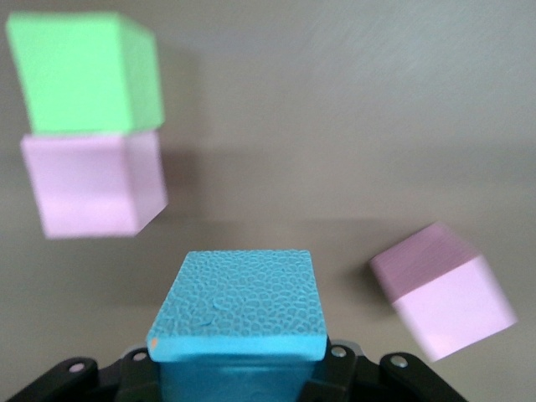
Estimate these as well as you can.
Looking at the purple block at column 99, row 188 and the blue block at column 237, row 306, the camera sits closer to the blue block.
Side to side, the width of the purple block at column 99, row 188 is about 3.2 inches.
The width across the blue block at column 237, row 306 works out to 2.3 inches.
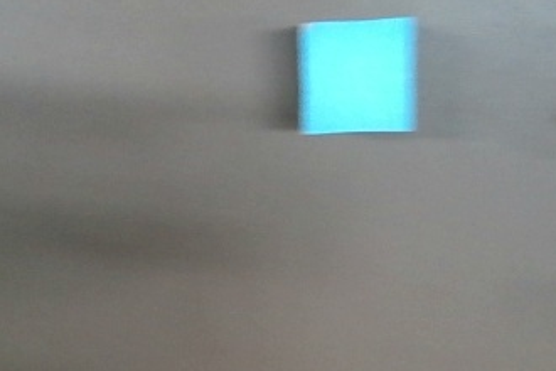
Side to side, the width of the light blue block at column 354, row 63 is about 2.4 inches.
